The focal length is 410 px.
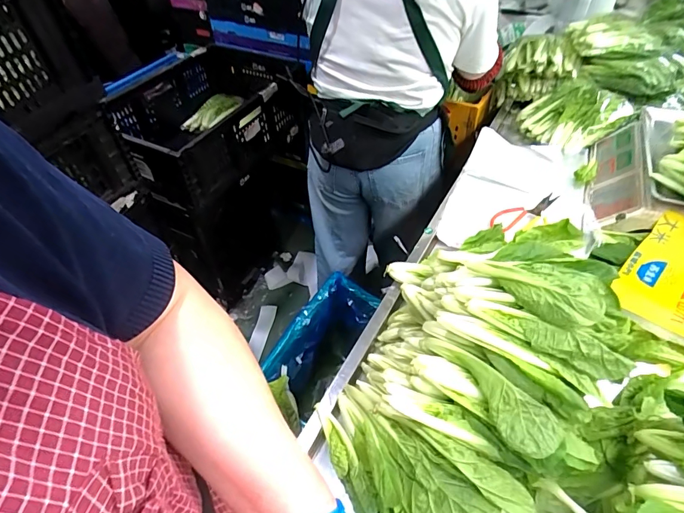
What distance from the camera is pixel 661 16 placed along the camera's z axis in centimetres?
118.7

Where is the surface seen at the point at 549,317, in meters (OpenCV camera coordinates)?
(0.218, 0.064, 0.433)

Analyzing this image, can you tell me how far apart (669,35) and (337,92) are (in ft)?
2.588

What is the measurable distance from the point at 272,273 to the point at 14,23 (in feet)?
3.927

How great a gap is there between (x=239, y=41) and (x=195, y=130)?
350 millimetres

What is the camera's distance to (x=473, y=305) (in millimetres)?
465

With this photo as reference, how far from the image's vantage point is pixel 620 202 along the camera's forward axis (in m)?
0.729

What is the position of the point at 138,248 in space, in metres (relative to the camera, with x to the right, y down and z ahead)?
(-0.146, -0.006, 0.296)

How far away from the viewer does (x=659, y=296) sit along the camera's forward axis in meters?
0.634

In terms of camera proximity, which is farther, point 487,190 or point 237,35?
point 237,35

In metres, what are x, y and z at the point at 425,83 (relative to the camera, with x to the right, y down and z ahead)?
(0.173, -0.359, 0.856)

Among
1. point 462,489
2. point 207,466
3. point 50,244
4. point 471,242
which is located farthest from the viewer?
point 471,242

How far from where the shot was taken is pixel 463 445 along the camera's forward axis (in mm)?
441

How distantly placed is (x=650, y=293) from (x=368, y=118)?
23.54 inches

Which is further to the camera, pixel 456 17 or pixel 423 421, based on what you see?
pixel 456 17

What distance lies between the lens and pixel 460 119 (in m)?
1.116

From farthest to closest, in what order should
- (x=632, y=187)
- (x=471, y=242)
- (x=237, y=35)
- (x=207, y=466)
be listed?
(x=237, y=35) > (x=632, y=187) > (x=471, y=242) > (x=207, y=466)

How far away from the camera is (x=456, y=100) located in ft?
3.845

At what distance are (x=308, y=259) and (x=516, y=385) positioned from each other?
54.95 inches

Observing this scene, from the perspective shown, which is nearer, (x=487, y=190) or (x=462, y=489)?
(x=462, y=489)

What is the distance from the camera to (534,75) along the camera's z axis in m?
1.019

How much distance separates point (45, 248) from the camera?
20.8 cm

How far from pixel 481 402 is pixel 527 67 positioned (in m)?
0.889
